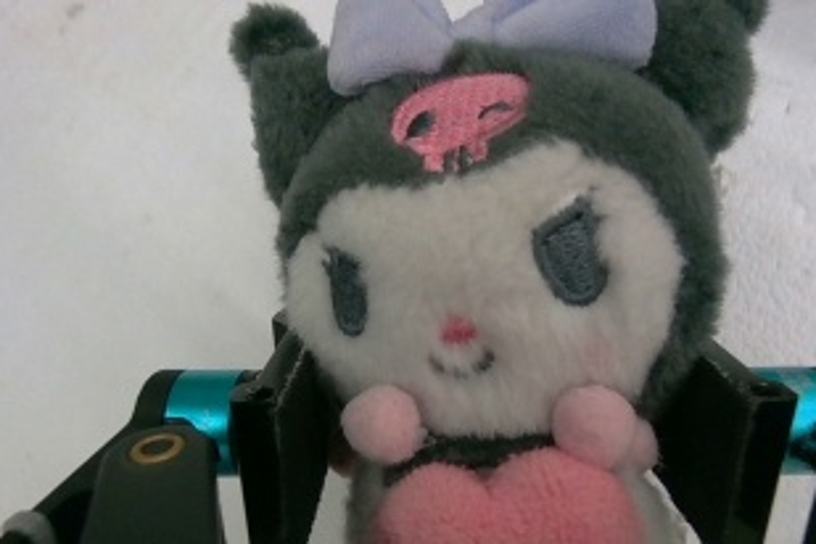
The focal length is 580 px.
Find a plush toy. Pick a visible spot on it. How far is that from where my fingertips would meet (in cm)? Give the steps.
Where the fingertips would meet: at (467, 349), depth ~ 11.2 cm
Plush toy: at (487, 143), depth ~ 7.1 cm
Forward = object depth - fingertip depth = 7.1 - 11.2 = -4.1 cm
Right of the fingertips ~ -0.1 cm
Down from the fingertips ~ -2.8 cm
Total distance = sqrt(forward**2 + right**2 + down**2) = sqrt((-4.1)**2 + (-0.1)**2 + (-2.8)**2) = 5.0 cm
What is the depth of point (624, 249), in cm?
7.1
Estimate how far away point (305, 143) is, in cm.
8.5
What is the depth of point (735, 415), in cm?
7.4
